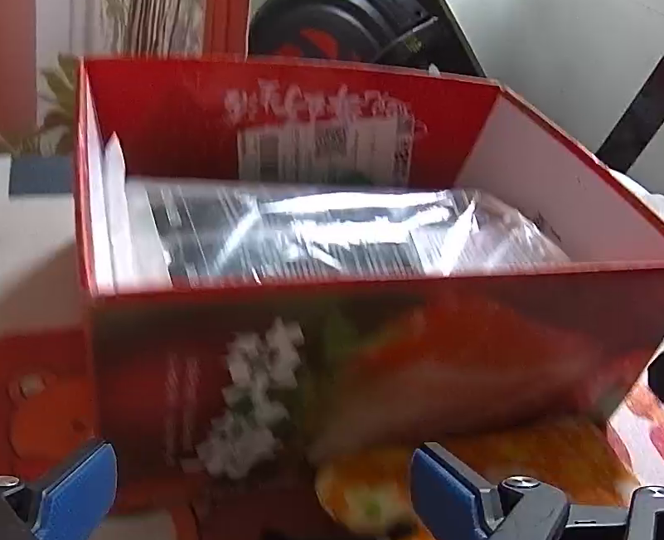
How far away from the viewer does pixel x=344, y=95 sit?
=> 41.9 centimetres
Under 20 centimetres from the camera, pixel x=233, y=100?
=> no
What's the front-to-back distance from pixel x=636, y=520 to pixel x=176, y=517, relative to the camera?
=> 18.0 centimetres
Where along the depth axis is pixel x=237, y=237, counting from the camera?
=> 31.3 centimetres
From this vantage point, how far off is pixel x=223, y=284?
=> 19.4 centimetres
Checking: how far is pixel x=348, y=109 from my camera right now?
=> 42.6 centimetres
